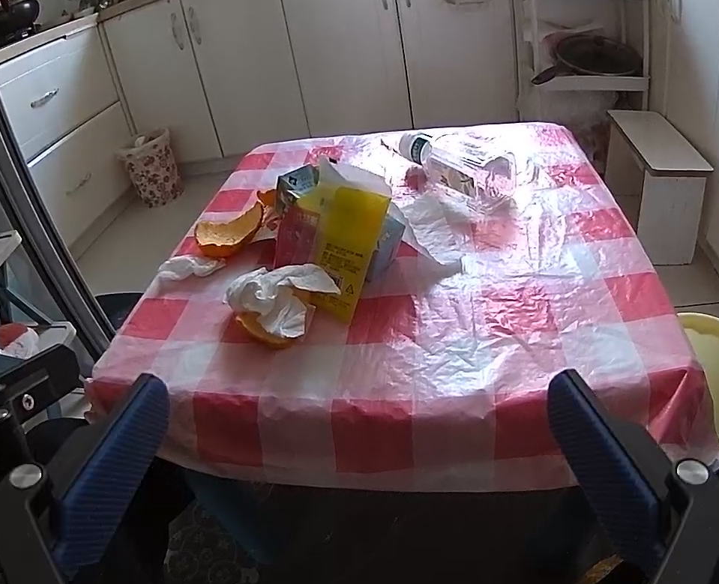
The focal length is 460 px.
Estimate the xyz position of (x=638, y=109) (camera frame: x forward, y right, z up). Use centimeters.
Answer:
(110.9, 83.4, 52.3)

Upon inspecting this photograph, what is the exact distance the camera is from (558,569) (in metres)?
0.529

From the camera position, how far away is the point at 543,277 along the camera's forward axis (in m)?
0.379

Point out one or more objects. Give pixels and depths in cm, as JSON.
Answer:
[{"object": "tabletop", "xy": [432, 385], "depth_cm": 31.2}]

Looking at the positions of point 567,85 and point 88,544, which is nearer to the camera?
point 88,544

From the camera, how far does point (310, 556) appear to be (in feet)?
2.014

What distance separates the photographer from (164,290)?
0.447m

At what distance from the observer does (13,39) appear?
1.154 m

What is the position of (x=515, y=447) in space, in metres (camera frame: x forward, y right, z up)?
(0.286, 0.104, -0.106)

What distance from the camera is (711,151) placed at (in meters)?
0.781

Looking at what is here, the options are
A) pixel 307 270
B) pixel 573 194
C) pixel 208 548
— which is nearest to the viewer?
pixel 307 270

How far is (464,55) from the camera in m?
1.295

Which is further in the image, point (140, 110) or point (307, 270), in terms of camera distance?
point (140, 110)

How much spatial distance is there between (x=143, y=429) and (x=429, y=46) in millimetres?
1465

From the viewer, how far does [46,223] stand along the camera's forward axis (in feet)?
2.054

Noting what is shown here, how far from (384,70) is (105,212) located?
1.132 m

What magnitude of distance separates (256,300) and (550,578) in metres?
0.559

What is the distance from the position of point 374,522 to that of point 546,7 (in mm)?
1396
